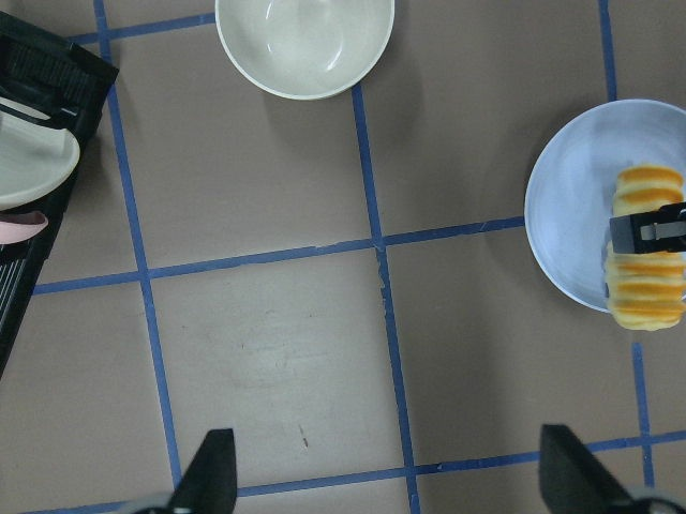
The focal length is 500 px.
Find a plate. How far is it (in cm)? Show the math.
Location: (615, 136)
Endpoints: (549, 277), (647, 100)
Apparent size = sqrt((647 - 549)**2 + (277 - 100)**2) = 202 px
Real size ~ 18.5 cm
Depth = focal length * real size / apparent size = 500 * 18.5 / 202 = 45.8 cm
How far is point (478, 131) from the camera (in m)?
0.484
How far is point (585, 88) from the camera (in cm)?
47.9
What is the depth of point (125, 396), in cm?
51.3
